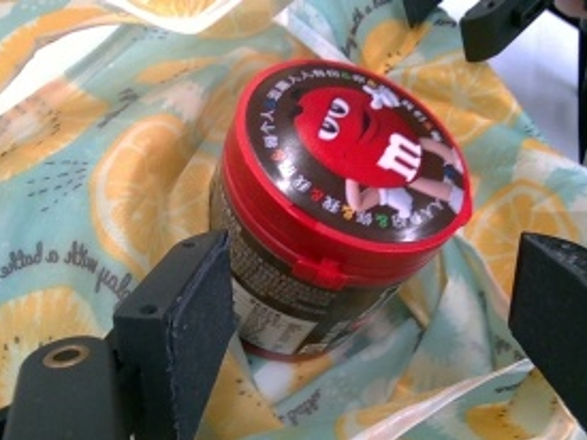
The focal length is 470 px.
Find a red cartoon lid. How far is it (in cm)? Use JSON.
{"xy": [346, 174], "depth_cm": 10.7}
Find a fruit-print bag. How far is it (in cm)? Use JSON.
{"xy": [26, 225], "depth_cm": 11.5}
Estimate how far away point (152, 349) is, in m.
0.07
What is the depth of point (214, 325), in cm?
8.8
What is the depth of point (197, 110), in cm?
13.6
